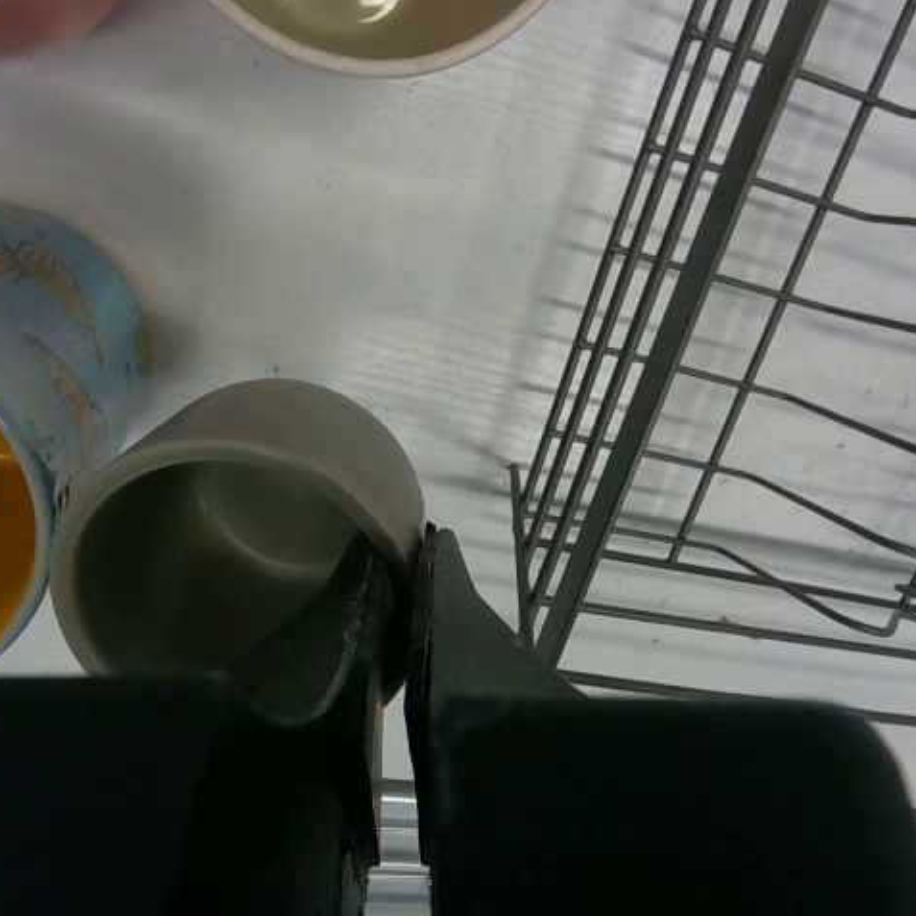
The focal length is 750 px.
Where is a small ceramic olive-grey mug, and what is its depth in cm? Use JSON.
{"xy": [196, 542], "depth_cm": 17.2}
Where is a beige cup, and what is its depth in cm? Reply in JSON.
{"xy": [350, 33], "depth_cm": 20.8}
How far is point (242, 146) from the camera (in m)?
0.218
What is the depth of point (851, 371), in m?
0.283
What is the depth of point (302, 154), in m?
0.221
